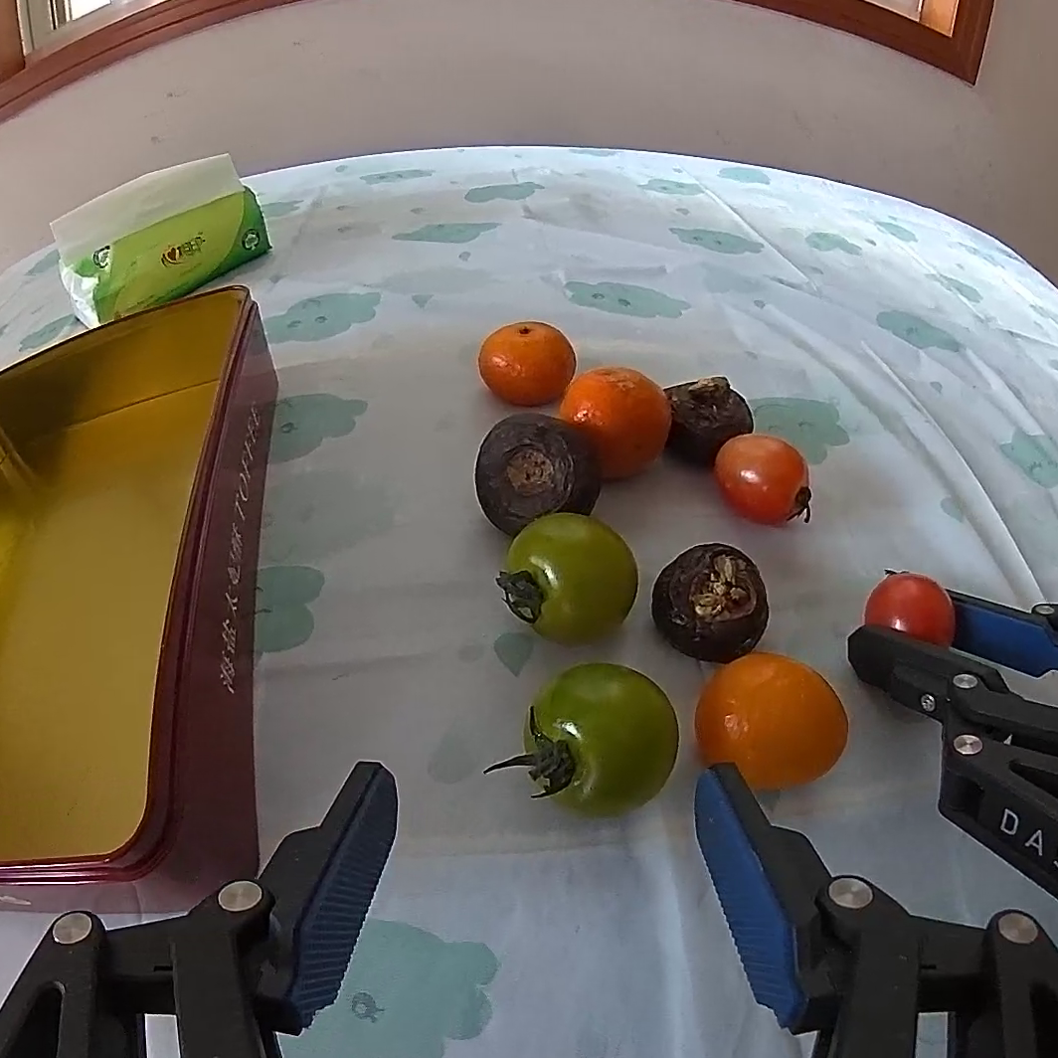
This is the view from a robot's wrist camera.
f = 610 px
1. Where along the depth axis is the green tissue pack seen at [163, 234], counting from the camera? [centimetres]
27.0 cm from the camera.
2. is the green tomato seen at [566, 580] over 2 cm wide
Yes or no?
yes
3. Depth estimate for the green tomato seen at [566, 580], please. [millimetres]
It's roughly 157 mm from the lens.
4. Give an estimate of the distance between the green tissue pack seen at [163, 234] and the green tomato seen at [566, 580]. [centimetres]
About 35.4 cm apart.
